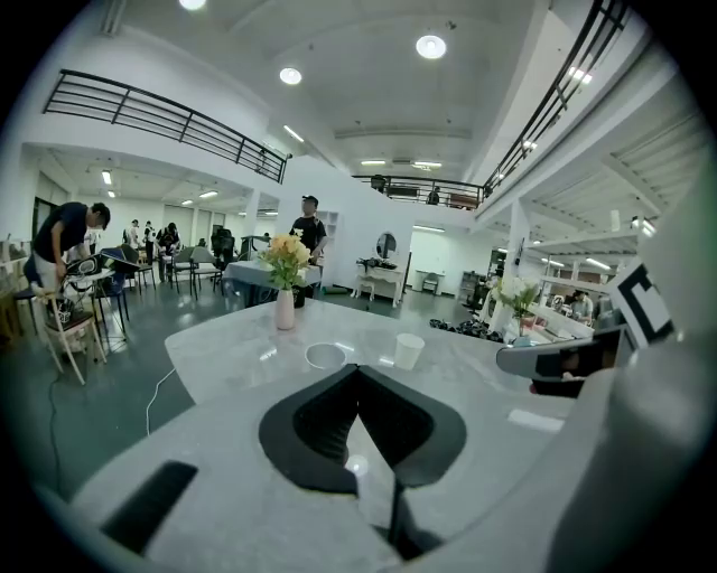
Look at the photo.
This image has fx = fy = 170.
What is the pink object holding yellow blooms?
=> It is a vase with a bunch of flowers in it.
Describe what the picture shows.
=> A fisheye view past dark gripper jaws shows a pale table with a flower vase and cups, in a big white-walled room where several people are standing among tables and chairs.
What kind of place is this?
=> A large indoor hall with a balcony
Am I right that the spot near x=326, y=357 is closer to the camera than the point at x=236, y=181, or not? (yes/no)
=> Yes
